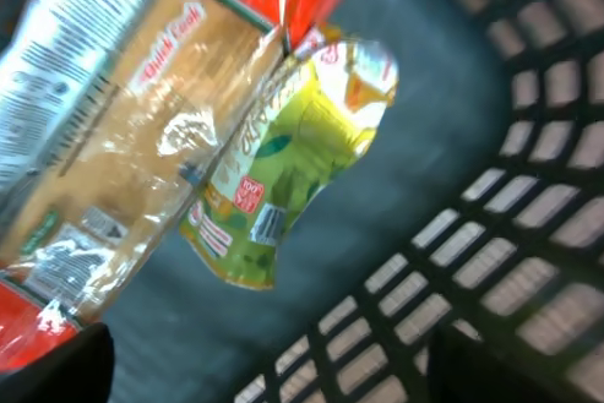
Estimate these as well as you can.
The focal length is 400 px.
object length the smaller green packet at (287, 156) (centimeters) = 13
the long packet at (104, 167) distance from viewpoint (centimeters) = 20
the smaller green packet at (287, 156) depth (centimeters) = 18
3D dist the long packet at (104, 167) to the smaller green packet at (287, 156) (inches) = 4
